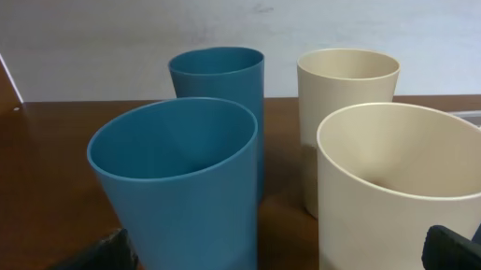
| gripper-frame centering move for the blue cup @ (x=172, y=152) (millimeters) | 75 left and 30 down |
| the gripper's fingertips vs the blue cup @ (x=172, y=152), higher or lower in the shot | lower |
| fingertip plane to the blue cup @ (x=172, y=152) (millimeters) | 111 |
